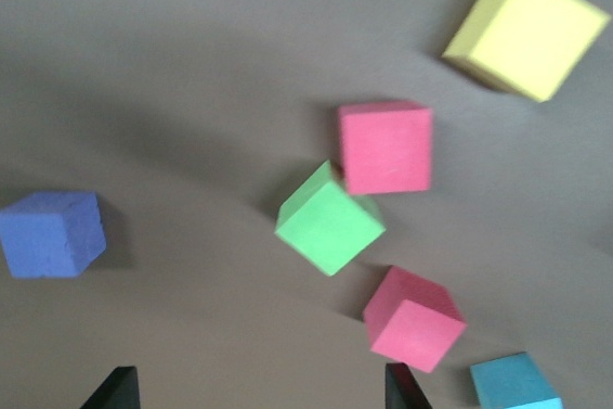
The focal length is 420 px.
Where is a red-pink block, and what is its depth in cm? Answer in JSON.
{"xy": [414, 322], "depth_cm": 35.3}
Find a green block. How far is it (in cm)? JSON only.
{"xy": [327, 225], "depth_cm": 32.4}
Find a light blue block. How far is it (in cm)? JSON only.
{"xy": [522, 407], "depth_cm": 37.7}
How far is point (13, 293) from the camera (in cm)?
43.3
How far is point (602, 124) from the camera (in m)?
0.341
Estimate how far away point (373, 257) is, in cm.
39.8
